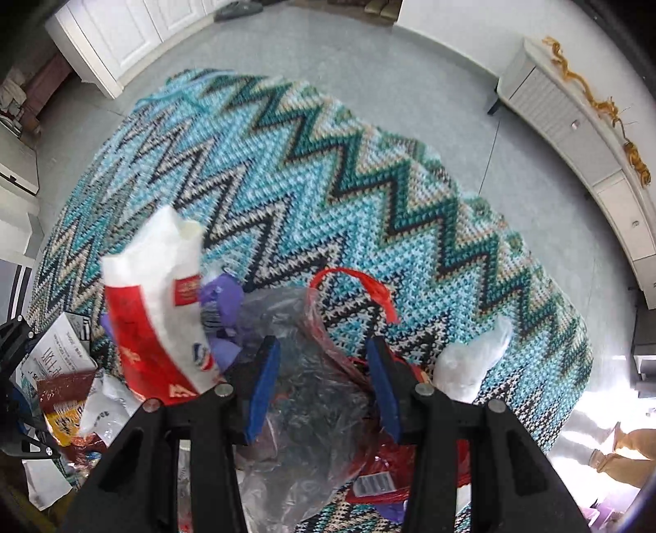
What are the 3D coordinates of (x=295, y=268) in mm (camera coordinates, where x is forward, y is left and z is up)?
(154, 18, 5)

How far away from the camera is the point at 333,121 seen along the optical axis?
16.7 cm

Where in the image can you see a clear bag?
[303,369]

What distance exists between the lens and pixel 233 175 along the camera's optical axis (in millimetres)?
162

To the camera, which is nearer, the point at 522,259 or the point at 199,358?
the point at 199,358

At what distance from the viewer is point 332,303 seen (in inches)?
5.98

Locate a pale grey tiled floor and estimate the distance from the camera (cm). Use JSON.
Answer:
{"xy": [410, 69], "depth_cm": 77.4}

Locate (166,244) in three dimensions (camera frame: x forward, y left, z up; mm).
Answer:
(71, 53, 11)

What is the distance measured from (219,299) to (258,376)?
0.172 ft

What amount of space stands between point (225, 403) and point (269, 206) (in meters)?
0.125

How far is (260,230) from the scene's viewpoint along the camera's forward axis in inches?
6.19

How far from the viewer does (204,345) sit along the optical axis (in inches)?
3.60

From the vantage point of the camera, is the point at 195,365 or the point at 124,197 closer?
the point at 195,365

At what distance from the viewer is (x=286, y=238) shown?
15.7cm

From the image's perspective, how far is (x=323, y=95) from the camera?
169mm

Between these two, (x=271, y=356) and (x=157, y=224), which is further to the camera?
(x=271, y=356)

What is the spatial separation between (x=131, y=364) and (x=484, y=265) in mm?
217

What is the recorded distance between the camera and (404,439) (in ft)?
0.206

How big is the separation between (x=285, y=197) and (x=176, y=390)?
5.15 inches

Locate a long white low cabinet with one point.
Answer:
(574,135)
